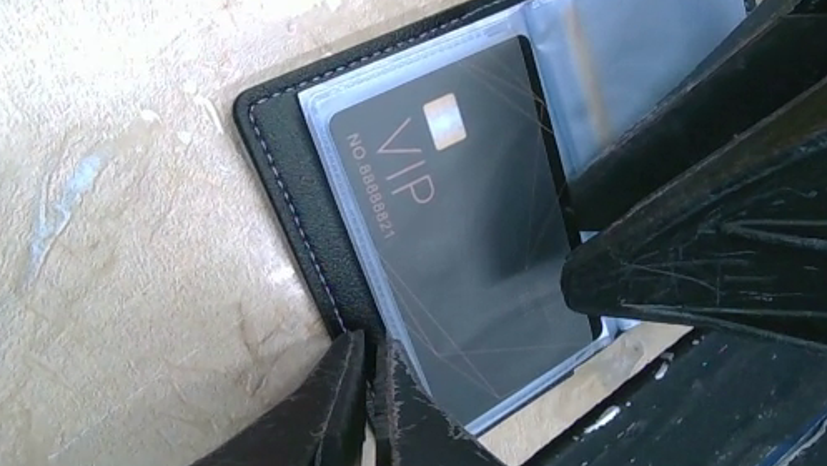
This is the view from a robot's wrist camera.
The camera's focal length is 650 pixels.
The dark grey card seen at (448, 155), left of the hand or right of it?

right

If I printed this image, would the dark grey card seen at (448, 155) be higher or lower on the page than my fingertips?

higher

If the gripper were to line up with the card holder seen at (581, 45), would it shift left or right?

right

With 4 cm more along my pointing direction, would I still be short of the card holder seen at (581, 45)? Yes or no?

yes

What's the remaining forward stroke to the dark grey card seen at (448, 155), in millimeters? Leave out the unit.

36

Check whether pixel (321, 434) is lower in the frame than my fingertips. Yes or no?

yes

